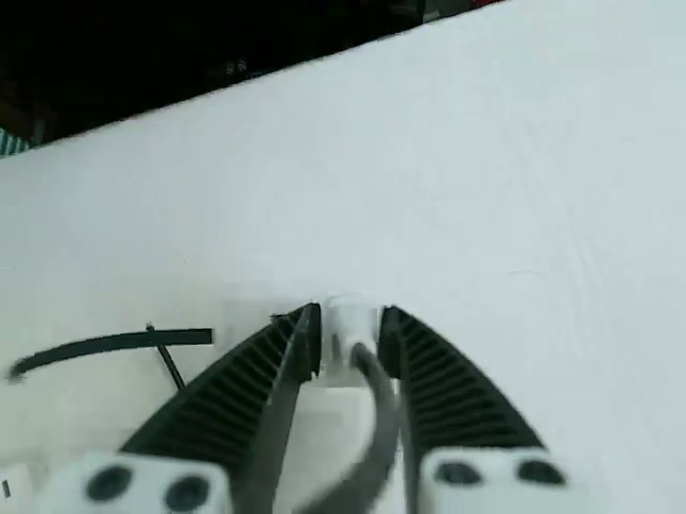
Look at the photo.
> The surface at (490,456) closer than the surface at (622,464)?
Yes
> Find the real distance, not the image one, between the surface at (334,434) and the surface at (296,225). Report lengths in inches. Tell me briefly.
I'd say 4.1 inches.
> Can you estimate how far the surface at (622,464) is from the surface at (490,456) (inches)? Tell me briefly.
My estimate is 5.3 inches.
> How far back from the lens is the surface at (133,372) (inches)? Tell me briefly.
9.2 inches or so.
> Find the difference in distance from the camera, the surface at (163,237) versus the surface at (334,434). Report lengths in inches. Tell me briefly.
Estimated 2.5 inches.
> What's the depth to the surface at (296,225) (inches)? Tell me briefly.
That's 9.8 inches.
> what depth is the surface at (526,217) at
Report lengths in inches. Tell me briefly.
8.8 inches from the camera.
